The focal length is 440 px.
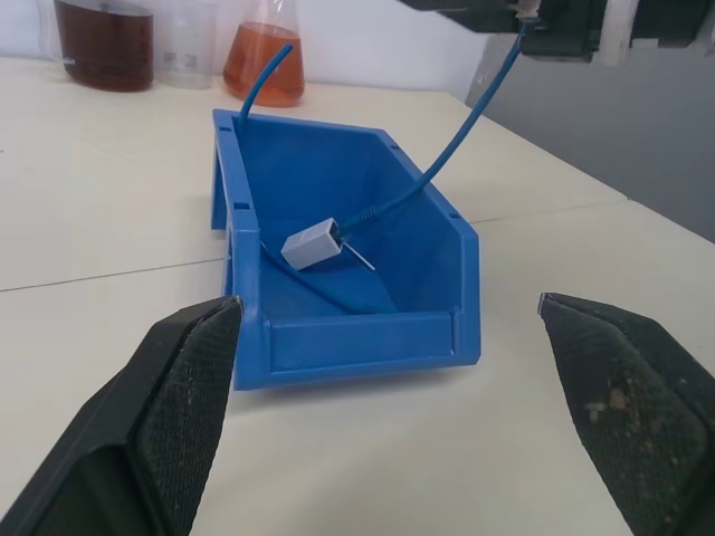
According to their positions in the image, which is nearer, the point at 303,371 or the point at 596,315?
the point at 596,315

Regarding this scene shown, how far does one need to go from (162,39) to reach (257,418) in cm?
51.0

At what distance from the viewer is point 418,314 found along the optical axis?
0.217 meters

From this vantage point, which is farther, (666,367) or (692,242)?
(692,242)

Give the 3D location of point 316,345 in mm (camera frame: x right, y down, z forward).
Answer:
(-18, 34, 196)

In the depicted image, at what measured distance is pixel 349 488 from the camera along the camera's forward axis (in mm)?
195

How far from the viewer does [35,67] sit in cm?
49.1

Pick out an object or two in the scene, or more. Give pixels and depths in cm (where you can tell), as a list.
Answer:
- cable (447, 156)
- coupler (314, 243): 28.5 cm

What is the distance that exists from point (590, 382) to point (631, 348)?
0.013 metres

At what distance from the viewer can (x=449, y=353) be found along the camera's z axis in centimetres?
21.9

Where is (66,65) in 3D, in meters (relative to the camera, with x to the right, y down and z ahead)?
(-0.322, -0.227, 0.480)

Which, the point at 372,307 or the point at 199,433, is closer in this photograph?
the point at 199,433

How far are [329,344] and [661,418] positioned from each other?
0.147 m

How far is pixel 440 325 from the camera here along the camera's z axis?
0.717ft

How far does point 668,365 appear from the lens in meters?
0.066

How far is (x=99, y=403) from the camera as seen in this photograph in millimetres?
61

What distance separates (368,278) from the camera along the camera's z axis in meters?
0.307

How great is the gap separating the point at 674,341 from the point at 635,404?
13 millimetres
